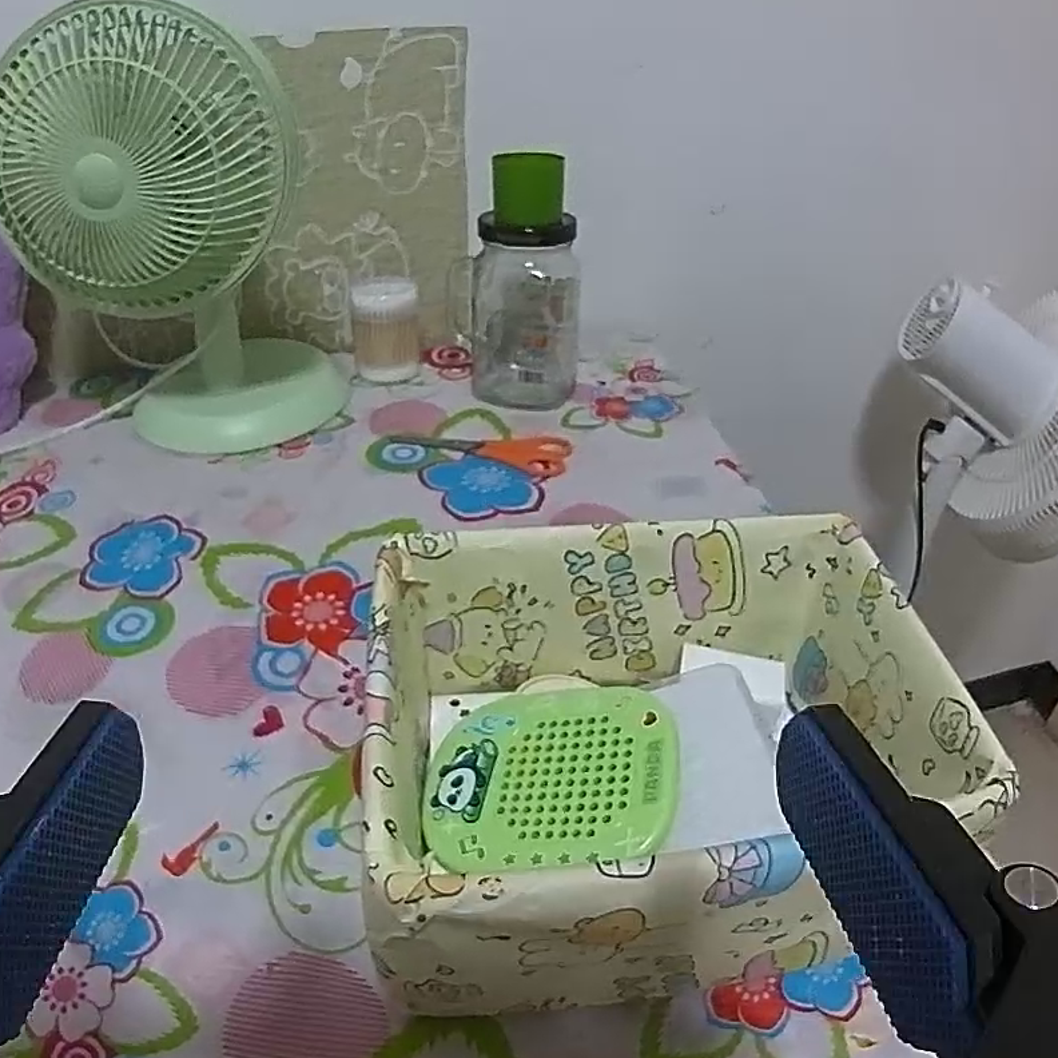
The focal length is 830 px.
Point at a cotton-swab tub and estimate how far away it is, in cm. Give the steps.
Pixel: (385, 331)
Edges: (382, 276), (388, 382)
Apparent size = √((388 - 382)² + (382 - 276)²) = 106 px
Actual size ≈ 8.6 cm
Depth = focal length × actual size / apparent size = 830 × 8.6 / 106 = 67.3 cm
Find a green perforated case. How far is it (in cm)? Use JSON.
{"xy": [552, 779], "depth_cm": 26.2}
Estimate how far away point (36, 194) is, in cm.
43.5
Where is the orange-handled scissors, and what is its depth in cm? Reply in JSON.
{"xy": [516, 452], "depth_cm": 56.7}
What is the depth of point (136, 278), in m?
0.474
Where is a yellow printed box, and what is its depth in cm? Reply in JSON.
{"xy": [732, 585], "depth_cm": 32.7}
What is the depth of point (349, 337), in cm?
73.1
